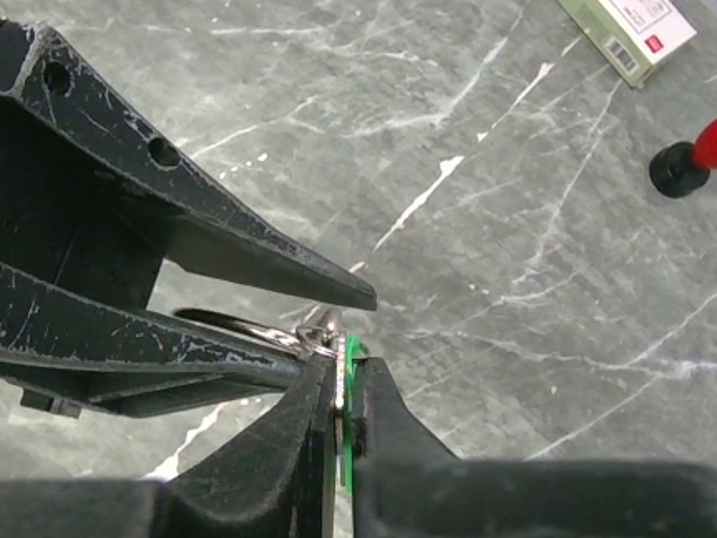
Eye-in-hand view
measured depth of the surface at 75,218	18.7 centimetres.
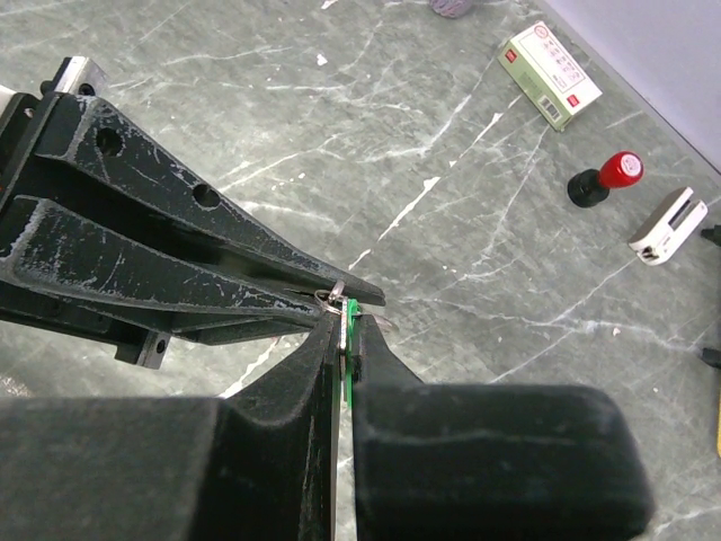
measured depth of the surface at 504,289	46.8 centimetres.
